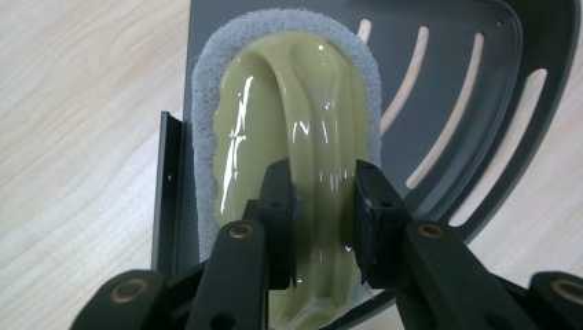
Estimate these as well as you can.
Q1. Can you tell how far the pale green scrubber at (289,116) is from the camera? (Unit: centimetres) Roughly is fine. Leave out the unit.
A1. 9

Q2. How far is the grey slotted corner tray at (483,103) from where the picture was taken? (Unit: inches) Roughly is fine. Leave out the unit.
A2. 8

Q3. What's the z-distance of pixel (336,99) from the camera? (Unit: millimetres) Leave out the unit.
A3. 91

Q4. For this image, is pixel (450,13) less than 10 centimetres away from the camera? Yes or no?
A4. No.

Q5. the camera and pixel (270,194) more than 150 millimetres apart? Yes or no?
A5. No.

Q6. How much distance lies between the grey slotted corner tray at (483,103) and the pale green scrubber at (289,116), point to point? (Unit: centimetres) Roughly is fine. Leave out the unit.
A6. 18

